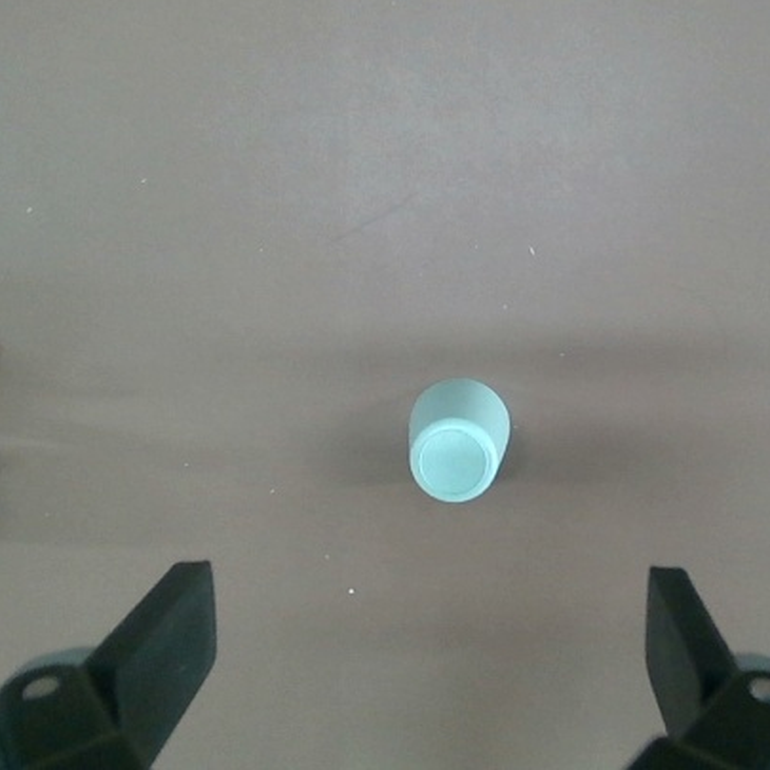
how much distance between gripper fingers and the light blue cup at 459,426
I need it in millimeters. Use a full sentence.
Right now, the light blue cup at 459,426 is 297 mm from the gripper tips.
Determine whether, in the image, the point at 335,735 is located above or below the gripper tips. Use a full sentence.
The point at 335,735 appears below the gripper tips in the image.
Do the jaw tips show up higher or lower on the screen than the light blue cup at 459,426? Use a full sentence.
In the camera image, the jaw tips appear lower than the light blue cup at 459,426.
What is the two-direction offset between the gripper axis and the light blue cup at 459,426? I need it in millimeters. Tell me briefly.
Go 4 mm to the left and 43 mm down.
